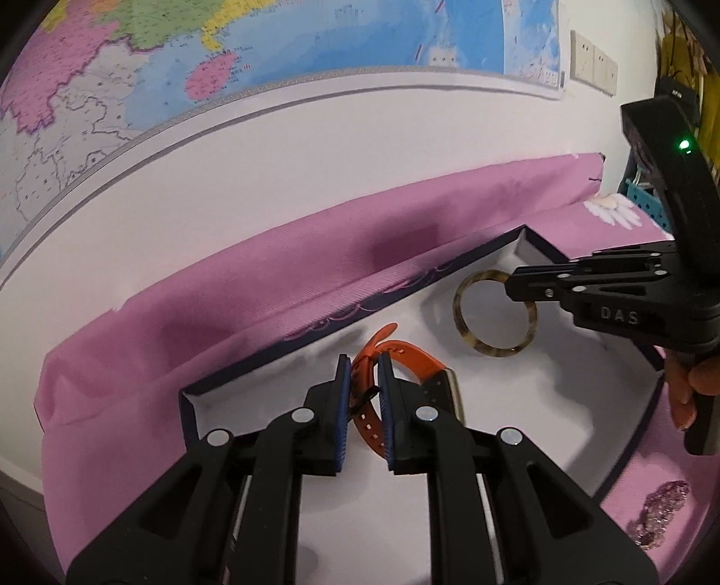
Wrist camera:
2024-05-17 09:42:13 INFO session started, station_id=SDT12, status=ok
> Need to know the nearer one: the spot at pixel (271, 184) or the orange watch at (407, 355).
orange watch at (407, 355)
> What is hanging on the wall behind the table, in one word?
Map
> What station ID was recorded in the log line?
The station ID recorded was SDT12.
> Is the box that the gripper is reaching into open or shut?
Open
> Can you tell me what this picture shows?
A black gripper reaches for a watch with an orange strap in a shallow box that also holds a round bangle, while another black gripper comes in from the right over a pink cloth.
